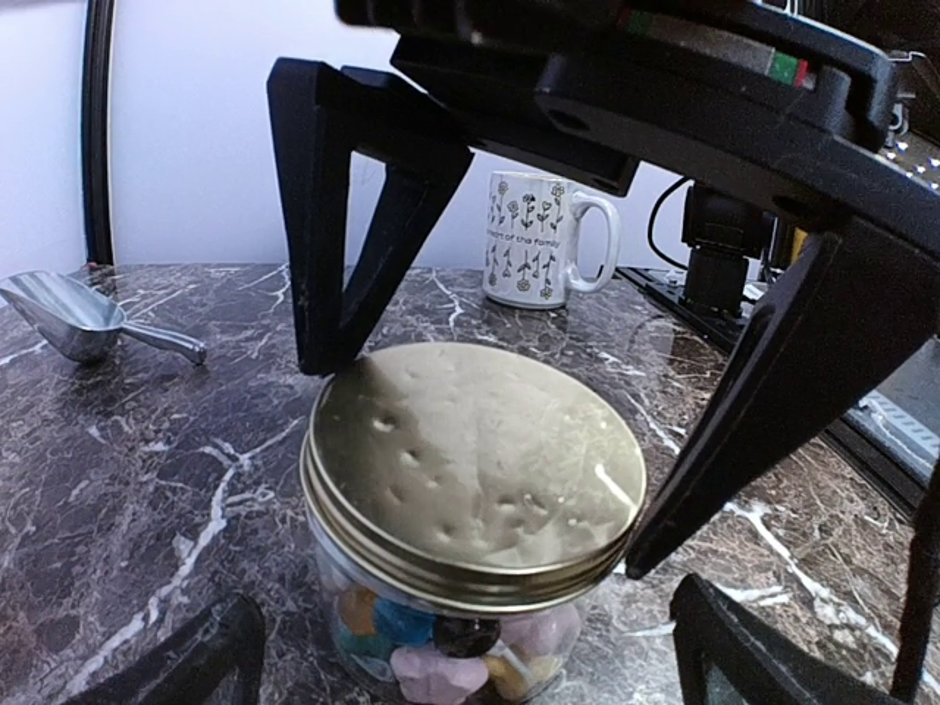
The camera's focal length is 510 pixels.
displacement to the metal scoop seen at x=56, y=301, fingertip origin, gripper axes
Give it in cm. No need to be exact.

Left 29 cm, then up 1 cm, then forward 20 cm.

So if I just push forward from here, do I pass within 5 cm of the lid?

Yes.

